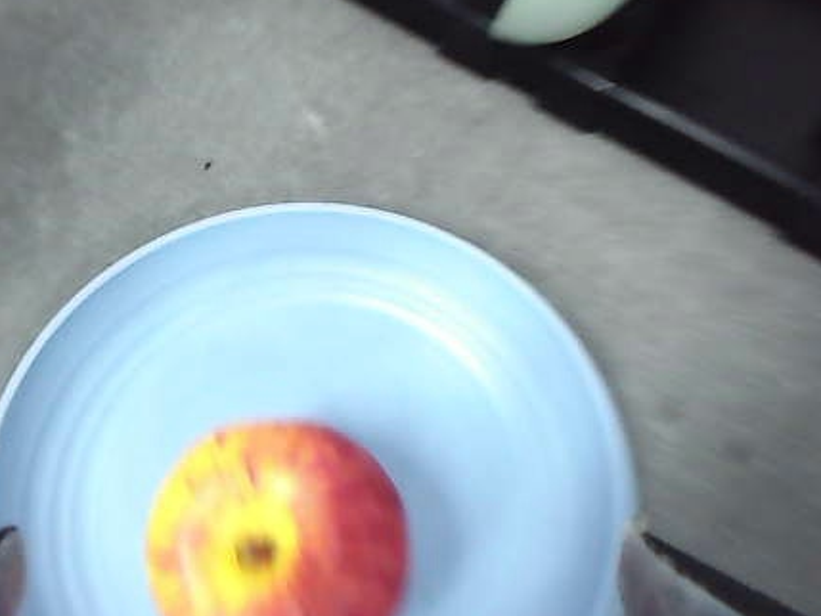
Input: Say whether the apple at pixel (276, 548) is less than 3.6 centimeters from the pincer tips.
(A) No
(B) Yes
Output: A
